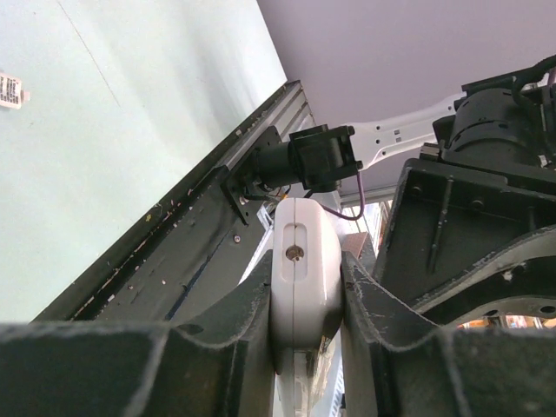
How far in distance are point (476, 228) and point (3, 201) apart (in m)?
0.295

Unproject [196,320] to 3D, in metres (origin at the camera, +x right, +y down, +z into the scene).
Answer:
(-0.017, 0.023, 0.080)

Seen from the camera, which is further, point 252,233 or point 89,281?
point 252,233

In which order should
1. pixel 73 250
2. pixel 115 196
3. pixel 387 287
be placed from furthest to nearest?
pixel 115 196 > pixel 73 250 > pixel 387 287

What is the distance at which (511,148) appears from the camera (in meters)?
0.200

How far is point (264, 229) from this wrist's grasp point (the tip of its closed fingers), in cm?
41.3

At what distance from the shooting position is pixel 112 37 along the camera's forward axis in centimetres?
37.4

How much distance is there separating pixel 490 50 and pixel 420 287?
26.27 inches

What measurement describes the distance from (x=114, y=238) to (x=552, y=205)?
323mm

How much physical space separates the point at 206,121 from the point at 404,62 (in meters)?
0.431

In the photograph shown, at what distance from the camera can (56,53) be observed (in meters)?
0.322

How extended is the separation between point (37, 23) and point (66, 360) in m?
0.362

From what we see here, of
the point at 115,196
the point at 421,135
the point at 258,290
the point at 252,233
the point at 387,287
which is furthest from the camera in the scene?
the point at 252,233

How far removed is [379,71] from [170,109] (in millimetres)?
461

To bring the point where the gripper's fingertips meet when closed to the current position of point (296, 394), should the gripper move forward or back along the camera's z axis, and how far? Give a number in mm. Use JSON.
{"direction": "back", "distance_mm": 36}

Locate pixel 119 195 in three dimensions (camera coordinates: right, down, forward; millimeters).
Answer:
(-141, -11, 352)

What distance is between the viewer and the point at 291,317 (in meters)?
0.097

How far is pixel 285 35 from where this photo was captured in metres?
0.741

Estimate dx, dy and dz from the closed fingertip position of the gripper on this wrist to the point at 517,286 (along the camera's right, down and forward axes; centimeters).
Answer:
(11.1, 2.2, 3.4)

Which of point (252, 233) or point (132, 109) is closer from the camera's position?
point (132, 109)

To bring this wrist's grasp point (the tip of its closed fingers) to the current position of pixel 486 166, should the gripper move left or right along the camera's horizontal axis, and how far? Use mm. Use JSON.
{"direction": "right", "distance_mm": 89}

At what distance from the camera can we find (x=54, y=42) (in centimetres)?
32.1

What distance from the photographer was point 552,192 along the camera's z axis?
162mm

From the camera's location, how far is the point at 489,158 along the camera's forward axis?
19.6 centimetres

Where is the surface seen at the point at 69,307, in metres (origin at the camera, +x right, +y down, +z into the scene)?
(-0.155, 0.075, 0.295)

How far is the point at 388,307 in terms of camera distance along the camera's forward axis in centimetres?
8.5

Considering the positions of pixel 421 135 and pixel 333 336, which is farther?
pixel 421 135
